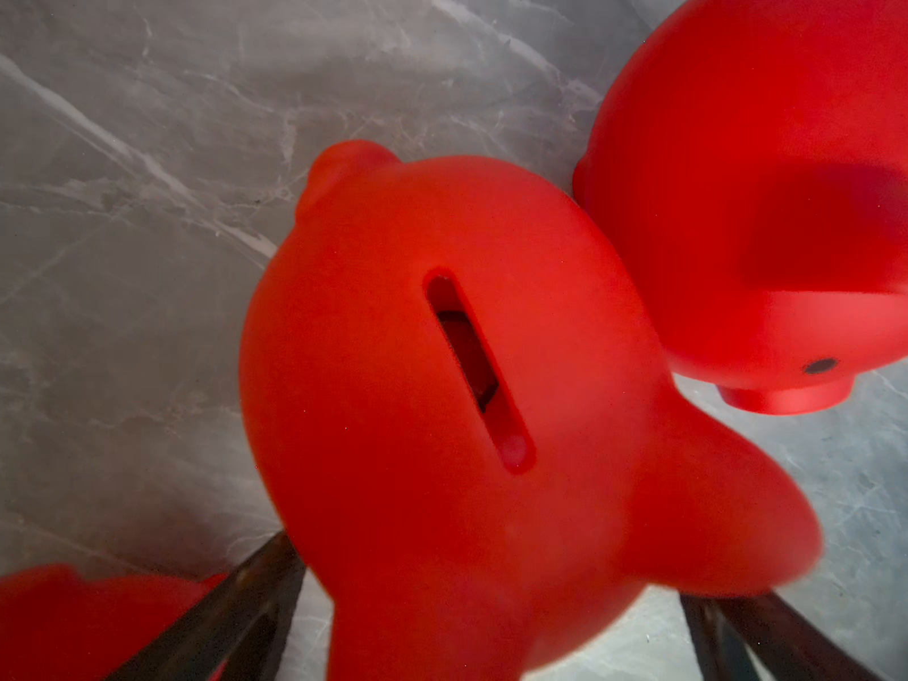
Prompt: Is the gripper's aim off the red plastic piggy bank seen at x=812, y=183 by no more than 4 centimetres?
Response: No.

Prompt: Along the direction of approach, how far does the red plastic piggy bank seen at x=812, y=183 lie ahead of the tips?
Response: The red plastic piggy bank seen at x=812, y=183: 18 millimetres.

